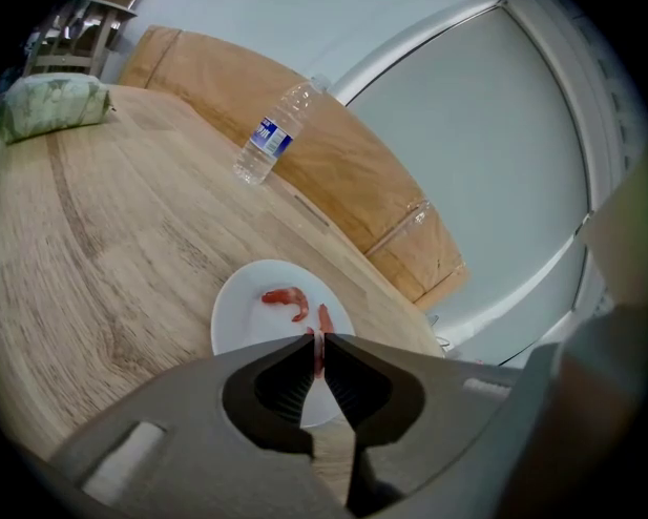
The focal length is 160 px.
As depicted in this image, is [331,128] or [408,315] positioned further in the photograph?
[408,315]

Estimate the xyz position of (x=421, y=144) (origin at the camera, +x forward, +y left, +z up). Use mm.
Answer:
(512, -406, 478)

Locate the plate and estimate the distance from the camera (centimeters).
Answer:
(237,318), 10.4 centimeters

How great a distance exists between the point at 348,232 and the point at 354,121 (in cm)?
33.4

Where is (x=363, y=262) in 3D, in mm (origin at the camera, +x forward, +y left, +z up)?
(446, -114, -8)

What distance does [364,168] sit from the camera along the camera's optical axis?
41.1 centimetres

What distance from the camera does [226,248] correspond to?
0.144 meters

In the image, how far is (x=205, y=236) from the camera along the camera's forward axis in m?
0.132

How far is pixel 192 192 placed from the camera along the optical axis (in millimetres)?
149

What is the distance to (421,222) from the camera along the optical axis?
1.532 feet

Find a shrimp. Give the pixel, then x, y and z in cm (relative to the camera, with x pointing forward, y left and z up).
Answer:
(322,318), at (16.9, 0.1, -6.6)

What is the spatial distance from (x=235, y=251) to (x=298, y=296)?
0.264 feet

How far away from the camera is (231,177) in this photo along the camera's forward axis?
23.3 cm

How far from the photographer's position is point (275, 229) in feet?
0.758

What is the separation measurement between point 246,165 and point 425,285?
0.704 metres

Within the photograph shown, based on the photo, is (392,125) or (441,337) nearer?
(392,125)

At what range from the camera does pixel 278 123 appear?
8.01 inches

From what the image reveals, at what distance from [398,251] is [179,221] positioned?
56.7cm
